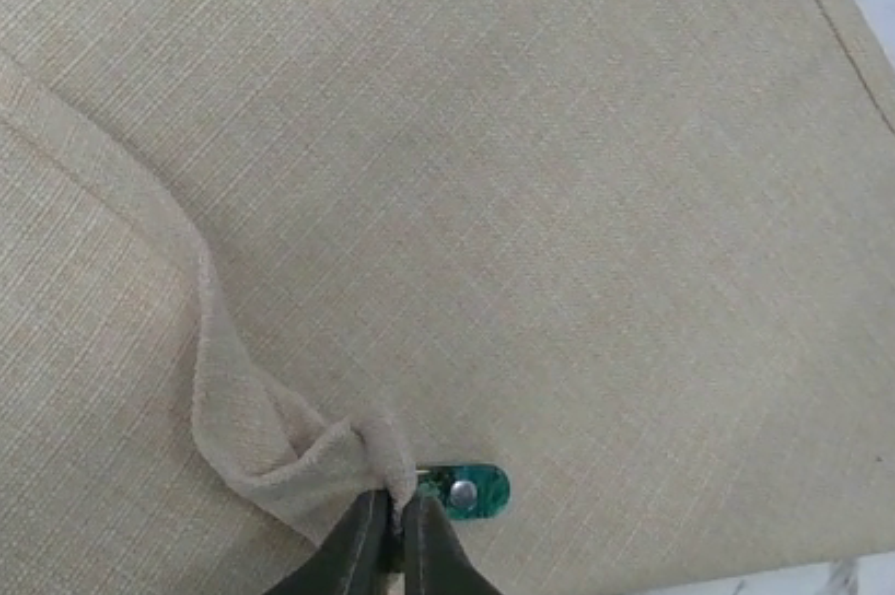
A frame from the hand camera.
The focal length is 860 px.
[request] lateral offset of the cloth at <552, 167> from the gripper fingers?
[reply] right 3.3 centimeters
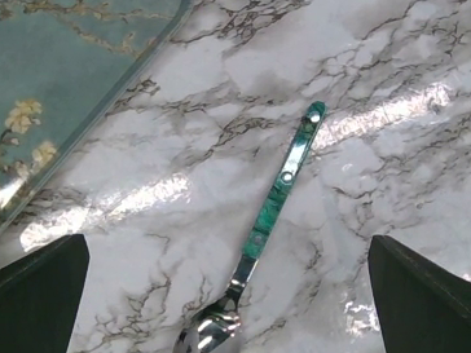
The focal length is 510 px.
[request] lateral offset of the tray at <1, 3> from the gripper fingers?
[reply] left 15.9 centimeters
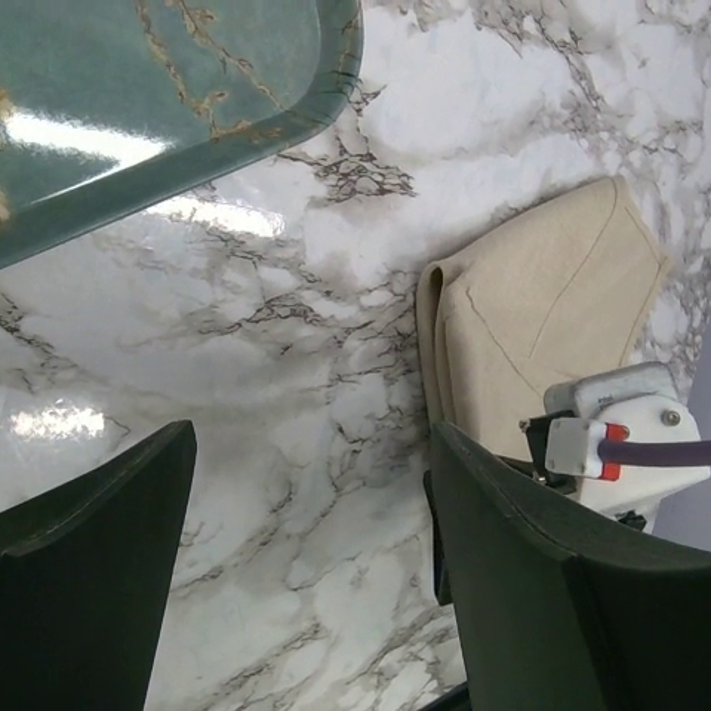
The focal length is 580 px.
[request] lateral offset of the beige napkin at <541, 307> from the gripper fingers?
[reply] right 15.5 centimeters
